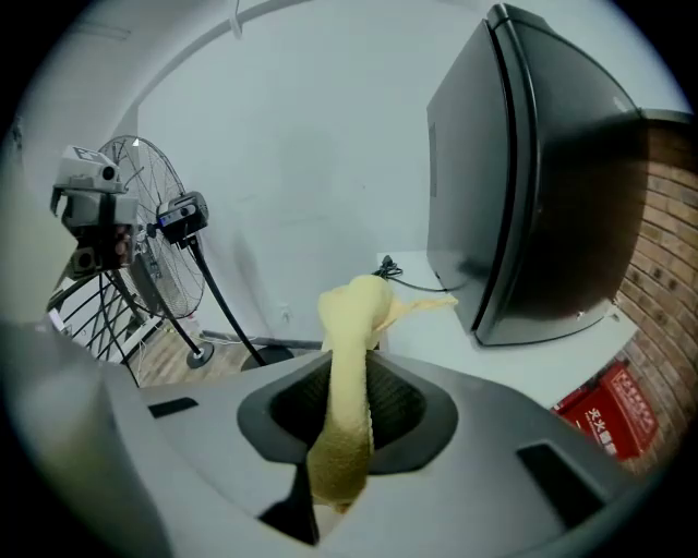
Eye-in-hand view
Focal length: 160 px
please estimate depth for the surface at (446, 274)
[millimeters] No need to be exact. Answer: Roughly 380 mm
Of the surface at (377, 397) and the surface at (412, 271), which one is farther from the camera? Answer: The surface at (412, 271)
Which is closer to the camera if you compare the surface at (221, 159) and the surface at (297, 341)? Answer: The surface at (221, 159)
